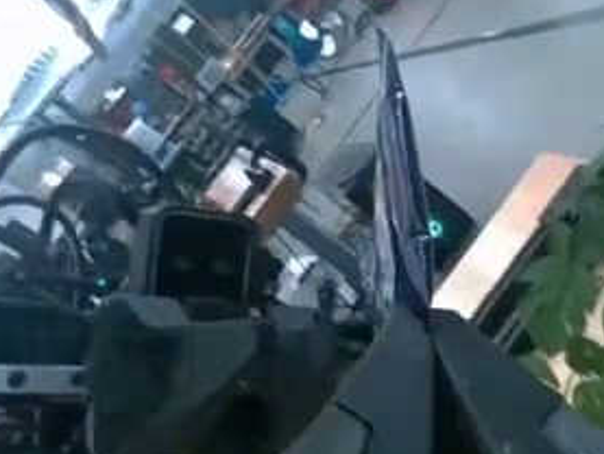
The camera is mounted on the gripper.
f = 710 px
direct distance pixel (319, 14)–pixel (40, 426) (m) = 4.8
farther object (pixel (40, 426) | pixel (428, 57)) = pixel (428, 57)
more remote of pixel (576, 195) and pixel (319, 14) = pixel (319, 14)
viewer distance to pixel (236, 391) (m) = 0.2
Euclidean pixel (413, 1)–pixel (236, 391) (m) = 5.0
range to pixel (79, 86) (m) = 4.5
